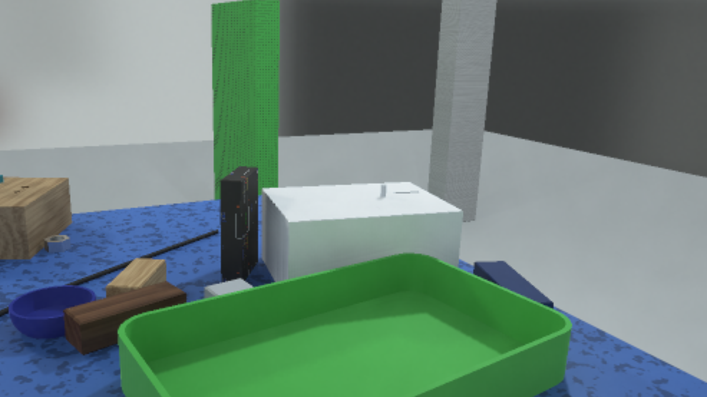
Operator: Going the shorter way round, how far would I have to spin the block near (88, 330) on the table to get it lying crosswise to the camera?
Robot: 46°.
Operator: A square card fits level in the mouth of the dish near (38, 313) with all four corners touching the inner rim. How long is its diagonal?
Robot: 5 cm.
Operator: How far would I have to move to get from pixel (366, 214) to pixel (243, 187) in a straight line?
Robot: 10 cm.
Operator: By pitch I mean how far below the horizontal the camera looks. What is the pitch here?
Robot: 15°.
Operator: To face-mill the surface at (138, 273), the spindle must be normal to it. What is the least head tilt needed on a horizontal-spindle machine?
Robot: 90°.
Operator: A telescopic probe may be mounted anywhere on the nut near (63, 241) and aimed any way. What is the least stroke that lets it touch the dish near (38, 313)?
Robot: 12 cm.
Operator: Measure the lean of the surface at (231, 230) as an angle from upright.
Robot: 0°.
